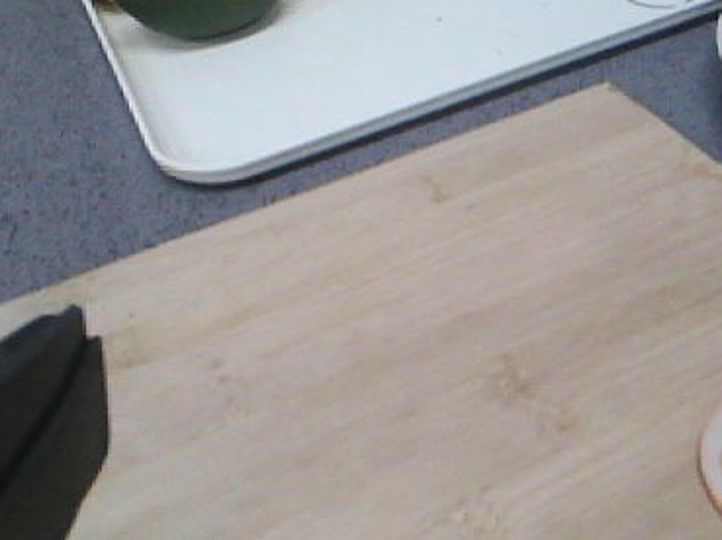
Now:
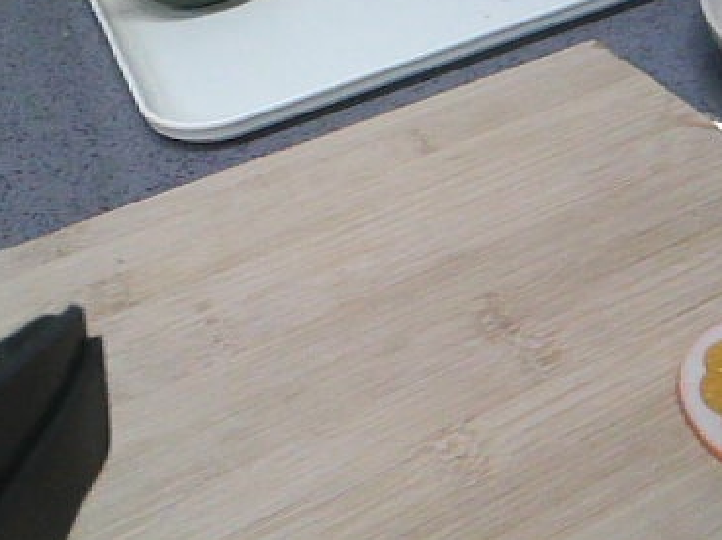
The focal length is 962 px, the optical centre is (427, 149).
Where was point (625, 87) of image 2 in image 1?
[640, 132]
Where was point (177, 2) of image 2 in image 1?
[184, 35]
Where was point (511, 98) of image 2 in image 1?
[525, 143]
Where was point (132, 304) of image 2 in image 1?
[143, 360]
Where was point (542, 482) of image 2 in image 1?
out of view
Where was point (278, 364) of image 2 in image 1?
[292, 429]
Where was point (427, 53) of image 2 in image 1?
[439, 93]
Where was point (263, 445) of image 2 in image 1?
[277, 516]
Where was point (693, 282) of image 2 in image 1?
[713, 346]
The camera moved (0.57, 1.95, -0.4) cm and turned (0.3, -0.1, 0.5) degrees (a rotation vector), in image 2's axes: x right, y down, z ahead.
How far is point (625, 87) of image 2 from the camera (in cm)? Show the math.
Same point in image 1: (640, 132)
Lens distortion: small
With the camera's turn undone = (640, 132) rotated by (-0.3, 0.1, -0.5) degrees = (642, 135)
Shift in y = 135 - 87 = 48 px
Pixels from centre = 135 - 149 = -14 px
Depth = (focal length × move down - pixels from centre × move ahead) / shift = (962 × 1.95 - (-14) × (-0.4)) / 48 = (1875.9 - 5.6) / 48 = 1870.3 / 48 = 39.0 cm
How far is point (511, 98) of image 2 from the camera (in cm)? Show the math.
Same point in image 1: (525, 143)
Lens distortion: small
With the camera's turn undone = (525, 143) rotated by (-0.3, 0.1, -0.5) degrees = (527, 147)
Shift in y = 147 - 98 = 49 px
Pixels from centre = 147 - 149 = -2 px
Depth = (focal length × move down - pixels from centre × move ahead) / shift = (962 × 1.95 - (-2) × (-0.4)) / 49 = (1875.9 - 0.8) / 49 = 1875.1 / 49 = 38.3 cm
